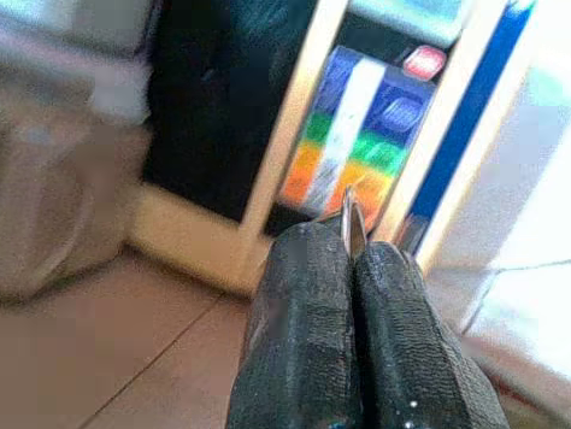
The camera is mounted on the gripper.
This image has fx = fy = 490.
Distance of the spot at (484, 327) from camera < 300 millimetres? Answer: no
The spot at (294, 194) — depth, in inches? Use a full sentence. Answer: The spot at (294, 194) sits 12.9 inches from the camera.
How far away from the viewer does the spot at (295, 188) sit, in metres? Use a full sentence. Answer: Along the camera's viewing axis, the spot at (295, 188) is 0.326 metres out.
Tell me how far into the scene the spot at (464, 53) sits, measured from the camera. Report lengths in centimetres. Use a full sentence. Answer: The spot at (464, 53) appears at a camera distance of 29.0 centimetres.
